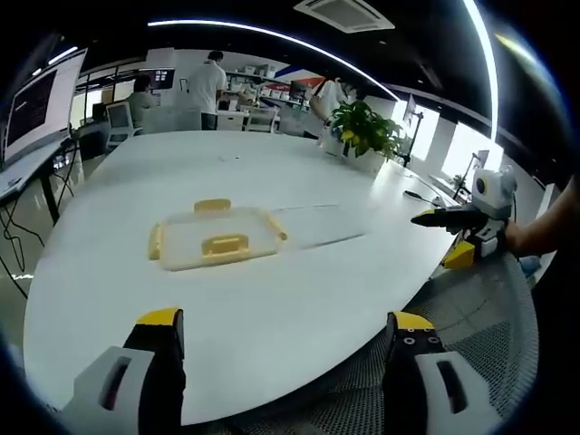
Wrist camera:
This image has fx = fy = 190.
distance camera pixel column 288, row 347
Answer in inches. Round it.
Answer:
It's 6 inches away.
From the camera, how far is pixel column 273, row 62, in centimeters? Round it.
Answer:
Somewhere near 432 centimeters.
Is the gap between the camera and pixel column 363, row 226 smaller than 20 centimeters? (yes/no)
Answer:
no
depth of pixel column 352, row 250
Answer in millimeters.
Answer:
About 319 millimeters from the camera.
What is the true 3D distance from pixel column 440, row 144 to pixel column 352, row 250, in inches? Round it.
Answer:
It comes to 236 inches.
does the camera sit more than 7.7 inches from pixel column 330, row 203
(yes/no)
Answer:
yes
